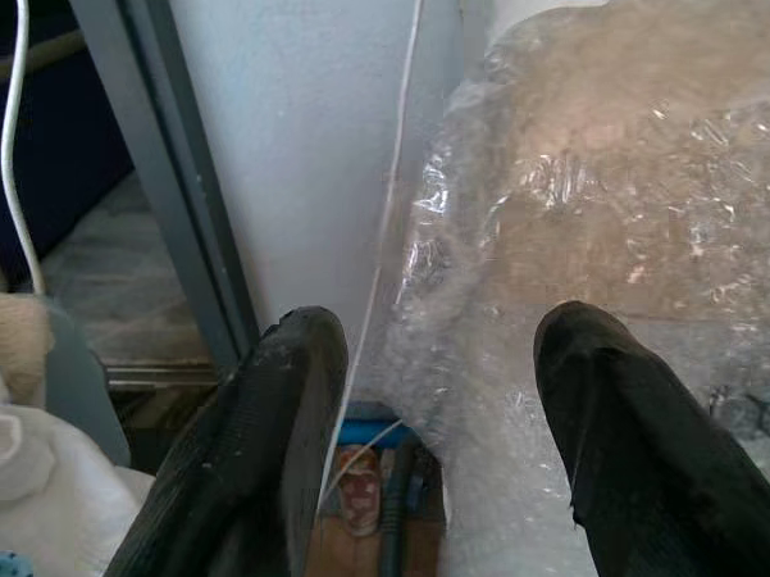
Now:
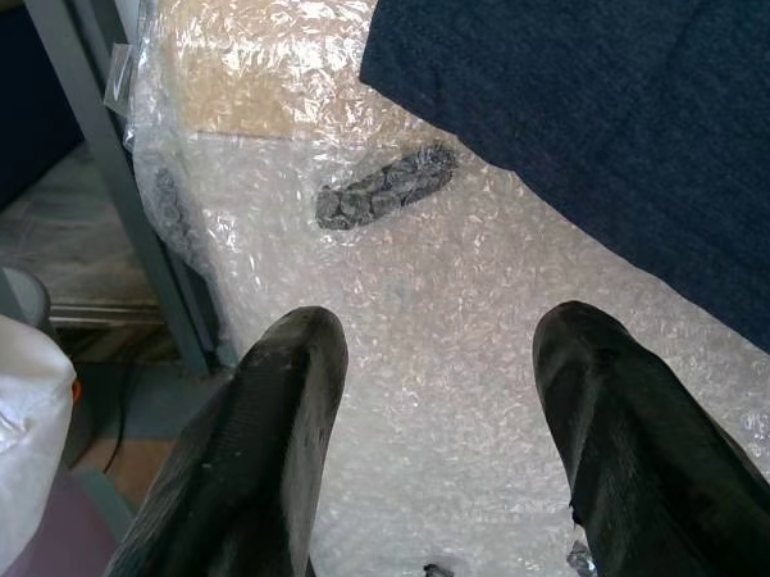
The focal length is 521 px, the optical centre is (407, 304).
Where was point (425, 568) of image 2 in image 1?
out of view
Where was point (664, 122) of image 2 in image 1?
out of view
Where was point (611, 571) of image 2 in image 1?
on the gripper
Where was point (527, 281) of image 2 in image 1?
out of view
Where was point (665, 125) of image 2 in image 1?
out of view
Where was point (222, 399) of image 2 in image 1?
on the gripper
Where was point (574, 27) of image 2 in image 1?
out of view
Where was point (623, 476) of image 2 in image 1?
on the gripper
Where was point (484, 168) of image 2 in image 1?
out of view
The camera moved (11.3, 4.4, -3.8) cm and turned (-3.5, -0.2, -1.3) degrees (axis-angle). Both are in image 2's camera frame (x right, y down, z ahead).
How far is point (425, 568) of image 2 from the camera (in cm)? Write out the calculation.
Match in image 1: out of view, so can't triangulate
Estimated depth: about 29.7 cm
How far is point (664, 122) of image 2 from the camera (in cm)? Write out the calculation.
Match in image 1: out of view, so can't triangulate
Estimated depth: about 14.7 cm
